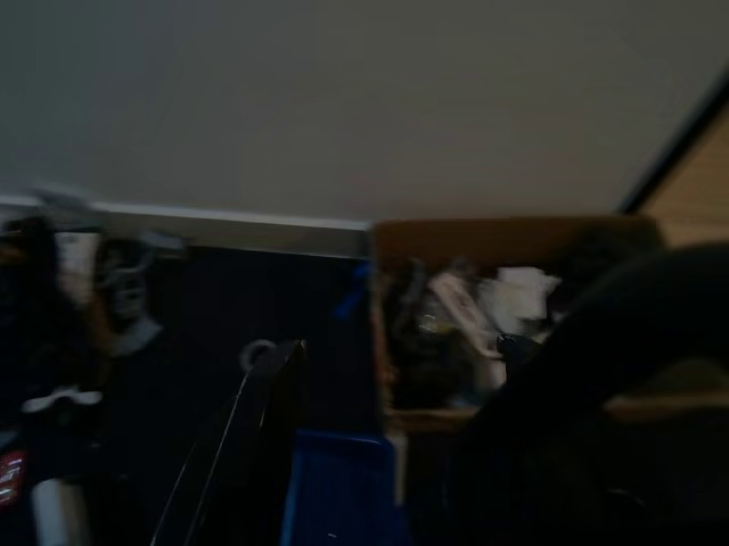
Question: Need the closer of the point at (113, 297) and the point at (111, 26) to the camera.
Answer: The point at (111, 26).

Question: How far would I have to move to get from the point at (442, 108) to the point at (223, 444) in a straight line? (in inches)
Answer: Roughly 20.0 inches.

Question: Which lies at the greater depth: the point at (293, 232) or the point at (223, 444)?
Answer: The point at (293, 232).

